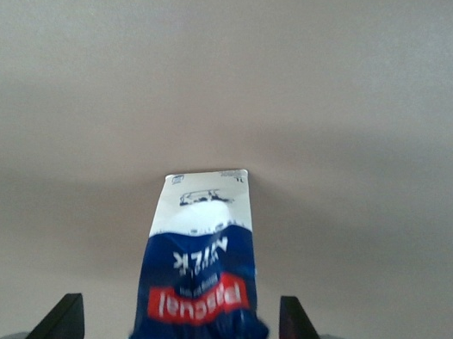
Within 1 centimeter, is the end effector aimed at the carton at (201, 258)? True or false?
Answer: false
